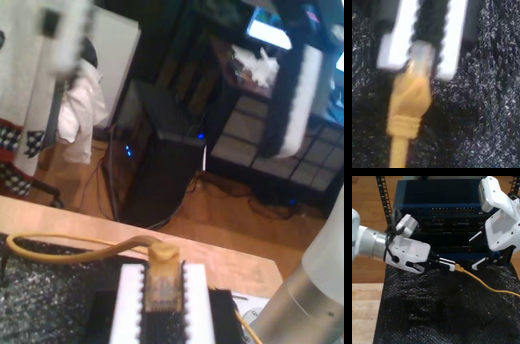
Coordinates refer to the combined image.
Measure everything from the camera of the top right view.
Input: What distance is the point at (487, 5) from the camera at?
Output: 485 millimeters
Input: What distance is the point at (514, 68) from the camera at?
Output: 478 millimeters
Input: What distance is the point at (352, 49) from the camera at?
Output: 470 millimeters
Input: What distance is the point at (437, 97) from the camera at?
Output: 468 millimeters
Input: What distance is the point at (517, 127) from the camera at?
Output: 468 millimeters
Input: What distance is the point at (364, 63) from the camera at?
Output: 469 millimeters
